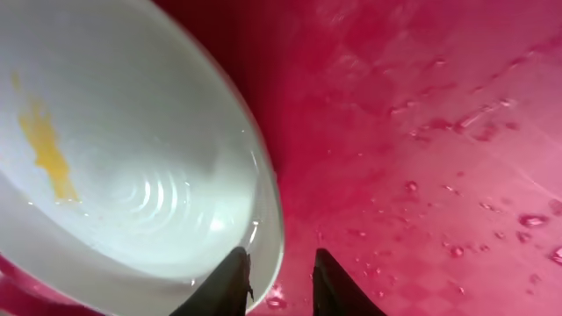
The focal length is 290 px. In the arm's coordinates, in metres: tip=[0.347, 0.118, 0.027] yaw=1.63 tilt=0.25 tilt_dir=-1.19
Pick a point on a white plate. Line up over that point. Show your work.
White plate: pixel (139, 191)
Spot straight below the gripper: (296, 202)
Error right in the picture ≈ -0.076 m
Error up in the picture ≈ -0.005 m (as if seen from straight overhead; perspective puts the point's pixel above the landing spot)
Picture right, in the arm's axes = (cos(yaw), sin(yaw)) = (cos(1.63), sin(1.63)) = (-0.059, 0.998)
Picture up, in the arm's axes = (-sin(yaw), cos(yaw)) = (-0.998, -0.059)
Move = error right × picture right + error up × picture up = -0.076 × (-0.059, 0.998) + (-0.005) × (-0.998, -0.059) = (0.009, -0.076) m
Goal = tip + move = (0.347, 0.118) + (0.009, -0.076) = (0.356, 0.042) m
Length of the move = √(0.009² + (-0.076)²) = 0.077 m
Lined up before the move (within 0.02 m)? 0.077 ≥ 0.02, so no
